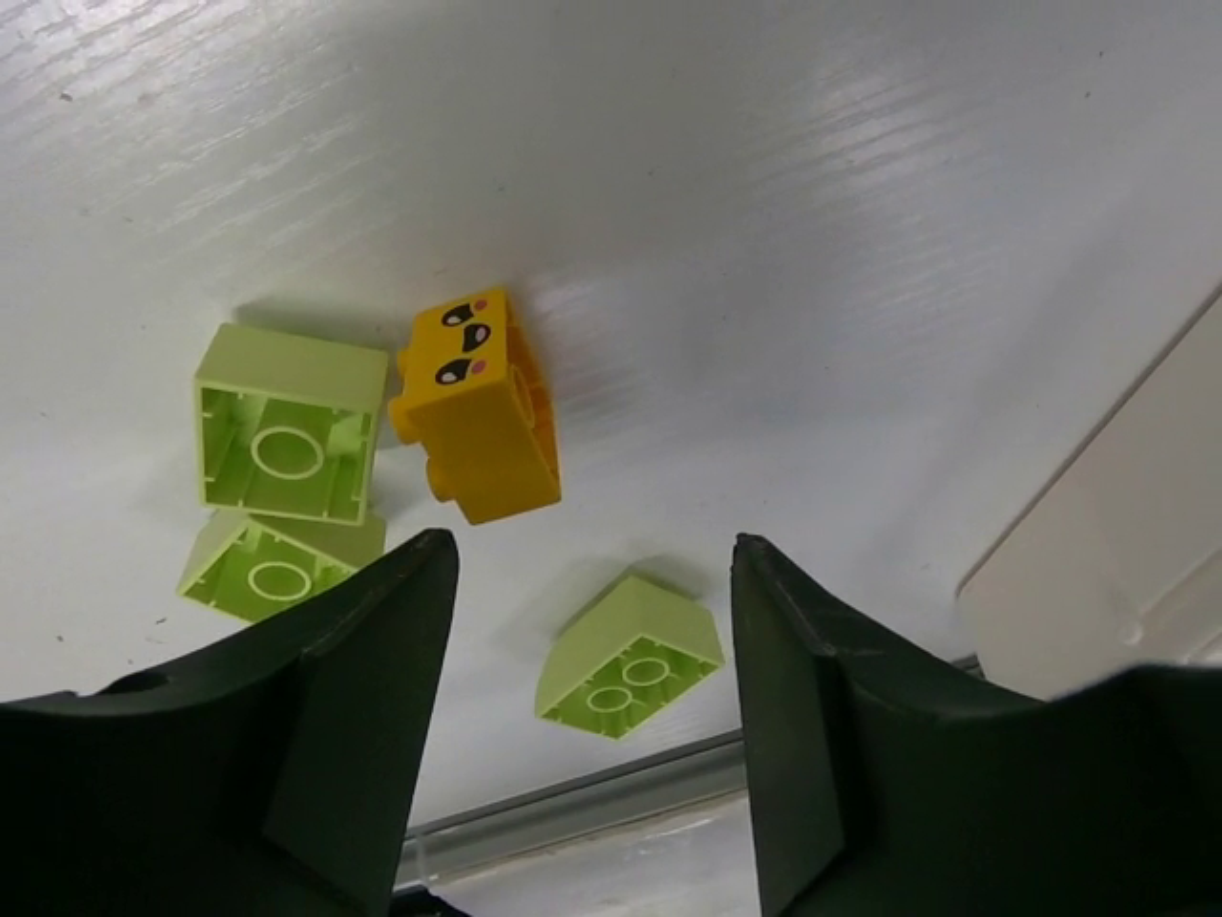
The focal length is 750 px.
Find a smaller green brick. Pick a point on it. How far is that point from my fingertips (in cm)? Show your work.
Where the fingertips would meet: pixel (580, 549), depth ≈ 14.9 cm
Smaller green brick: pixel (642, 644), depth ≈ 20.5 cm
Forward = object depth − fingertip depth = 20.5 − 14.9 = 5.6 cm
Right of the fingertips ≈ 1.5 cm
Down from the fingertips ≈ 3.2 cm
Distance = √(forward² + right² + down²) = √(5.6² + 1.5² + 3.2²) = 6.6 cm
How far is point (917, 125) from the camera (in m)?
0.136
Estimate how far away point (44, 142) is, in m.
0.120
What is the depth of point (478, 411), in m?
0.129
